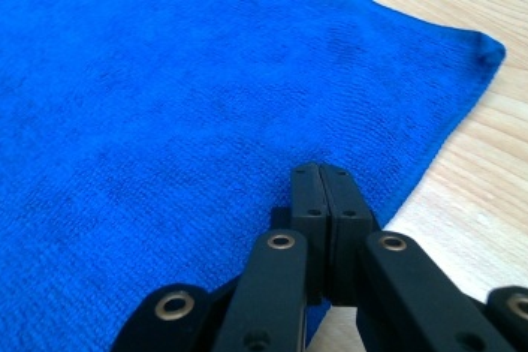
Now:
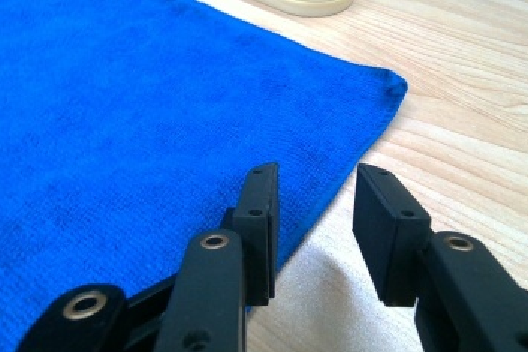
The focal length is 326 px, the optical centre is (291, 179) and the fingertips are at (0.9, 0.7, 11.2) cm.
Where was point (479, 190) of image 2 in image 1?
out of view
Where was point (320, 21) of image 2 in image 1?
out of view
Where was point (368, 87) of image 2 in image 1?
[452, 53]
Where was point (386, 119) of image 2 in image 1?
[475, 92]
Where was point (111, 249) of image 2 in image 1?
[171, 229]
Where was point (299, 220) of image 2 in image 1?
[380, 209]
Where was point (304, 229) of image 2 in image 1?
[385, 219]
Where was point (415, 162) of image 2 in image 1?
[504, 146]
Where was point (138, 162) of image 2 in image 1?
[195, 129]
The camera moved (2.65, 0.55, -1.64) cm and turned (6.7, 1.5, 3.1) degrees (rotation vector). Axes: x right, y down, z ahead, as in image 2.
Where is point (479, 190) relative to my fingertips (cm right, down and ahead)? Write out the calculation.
In image 1: out of view, so can't triangulate
Depth ≈ 14.6 cm
Right of the camera = (x - centre x) * depth / focal length = (479 - 291) * 14.6 / 326 = 8.4 cm
Down from the camera = (y - centre y) * depth / focal length = (190 - 179) * 14.6 / 326 = 0.5 cm
From the fingertips = (right, down, depth) - fingertips = (8.4, 0.5, 14.6) - (0.9, 0.7, 11.2) = (7.5, -0.2, 3.4) cm
Would closing now pinch that exact spot? no
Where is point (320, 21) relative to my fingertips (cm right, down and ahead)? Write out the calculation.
In image 1: out of view, so can't triangulate
Depth ≈ 21.9 cm
Right of the camera = (x - centre x) * depth / focal length = (320 - 291) * 21.9 / 326 = 1.9 cm
Down from the camera = (y - centre y) * depth / focal length = (21 - 179) * 21.9 / 326 = -10.6 cm
From the fingertips = (right, down, depth) - fingertips = (1.9, -10.6, 21.9) - (0.9, 0.7, 11.2) = (1.0, -11.3, 10.7) cm
Would closing now pinch that exact spot? no
